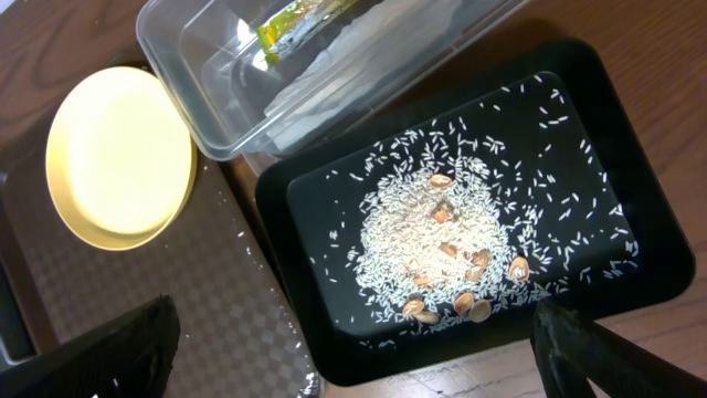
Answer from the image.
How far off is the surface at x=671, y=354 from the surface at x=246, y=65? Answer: Approx. 16.2 inches
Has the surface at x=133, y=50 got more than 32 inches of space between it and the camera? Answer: No
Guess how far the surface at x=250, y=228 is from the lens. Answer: Approx. 13.4 inches
